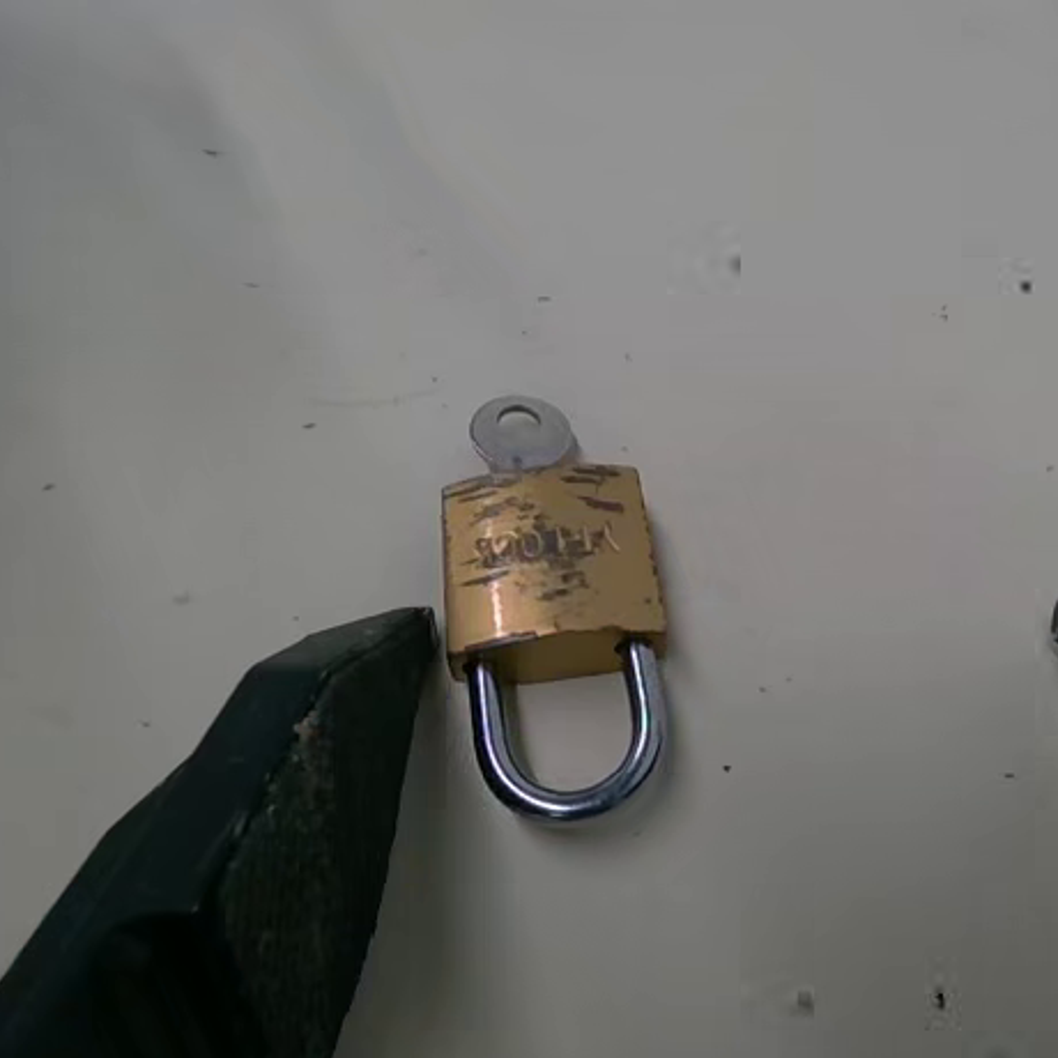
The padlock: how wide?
Roughly 2.3cm.
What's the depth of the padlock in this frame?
Roughly 9.7cm.
